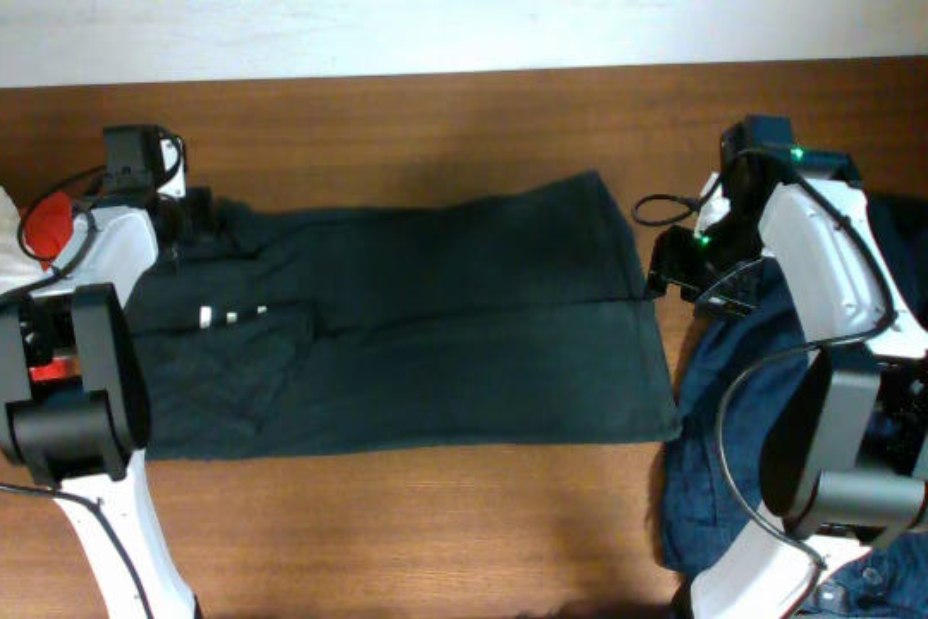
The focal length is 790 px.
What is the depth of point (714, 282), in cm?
76.7
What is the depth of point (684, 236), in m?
0.799
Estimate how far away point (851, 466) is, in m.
0.484
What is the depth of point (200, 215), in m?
0.920
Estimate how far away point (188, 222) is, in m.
0.900
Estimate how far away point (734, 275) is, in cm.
74.6
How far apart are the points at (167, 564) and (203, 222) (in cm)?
40.8
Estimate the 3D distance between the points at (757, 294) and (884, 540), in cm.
31.9
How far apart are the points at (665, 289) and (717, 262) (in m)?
0.072
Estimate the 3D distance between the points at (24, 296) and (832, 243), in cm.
57.5
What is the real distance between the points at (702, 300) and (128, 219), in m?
0.557
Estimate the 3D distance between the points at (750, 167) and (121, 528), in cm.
57.4
